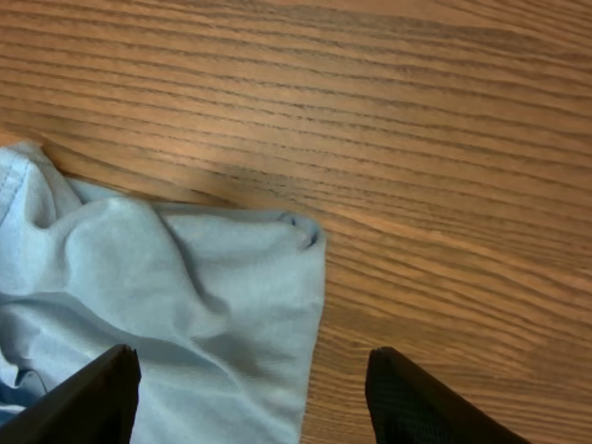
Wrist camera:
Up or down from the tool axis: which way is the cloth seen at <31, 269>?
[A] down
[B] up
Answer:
[A]
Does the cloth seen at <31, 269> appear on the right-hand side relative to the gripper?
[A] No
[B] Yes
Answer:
[A]
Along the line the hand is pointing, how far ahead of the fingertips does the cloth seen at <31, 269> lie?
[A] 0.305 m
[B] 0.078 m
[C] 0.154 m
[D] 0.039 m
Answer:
[B]
